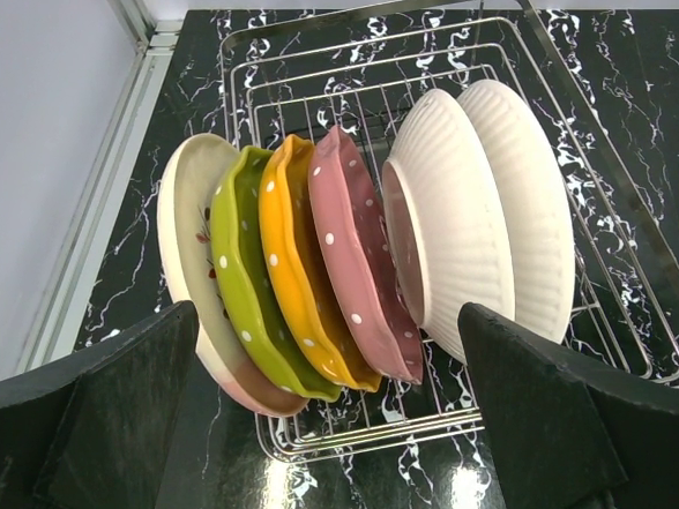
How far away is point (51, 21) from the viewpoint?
49.6 cm

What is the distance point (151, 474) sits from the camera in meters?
0.111

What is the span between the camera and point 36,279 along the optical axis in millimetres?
498

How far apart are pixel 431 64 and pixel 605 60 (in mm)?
210

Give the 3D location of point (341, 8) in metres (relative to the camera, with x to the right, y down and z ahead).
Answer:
(0.002, -0.339, 0.618)

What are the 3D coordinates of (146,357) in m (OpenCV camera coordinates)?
(-0.047, 0.025, 0.108)

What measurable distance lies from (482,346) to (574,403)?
4.9cm

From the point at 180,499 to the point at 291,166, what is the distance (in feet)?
0.966

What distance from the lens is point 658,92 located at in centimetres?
51.7

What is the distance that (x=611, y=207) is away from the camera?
1.506ft

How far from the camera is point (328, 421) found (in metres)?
0.383

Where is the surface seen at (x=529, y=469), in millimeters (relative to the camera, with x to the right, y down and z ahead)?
(42, 47, 98)

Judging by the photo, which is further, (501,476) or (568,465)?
(501,476)

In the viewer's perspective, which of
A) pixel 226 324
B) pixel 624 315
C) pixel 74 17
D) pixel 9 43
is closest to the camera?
pixel 226 324

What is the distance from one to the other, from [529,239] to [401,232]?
9.5 cm

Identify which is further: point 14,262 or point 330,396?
point 14,262

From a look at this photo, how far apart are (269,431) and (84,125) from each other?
44.5 centimetres

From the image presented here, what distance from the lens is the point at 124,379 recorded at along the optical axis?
0.097 m

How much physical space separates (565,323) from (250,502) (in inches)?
11.27

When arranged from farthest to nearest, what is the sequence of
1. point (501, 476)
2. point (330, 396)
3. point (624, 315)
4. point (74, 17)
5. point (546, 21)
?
point (546, 21)
point (74, 17)
point (624, 315)
point (330, 396)
point (501, 476)

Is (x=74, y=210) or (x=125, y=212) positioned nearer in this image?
(x=125, y=212)

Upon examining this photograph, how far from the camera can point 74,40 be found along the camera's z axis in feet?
1.752

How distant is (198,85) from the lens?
0.573 meters
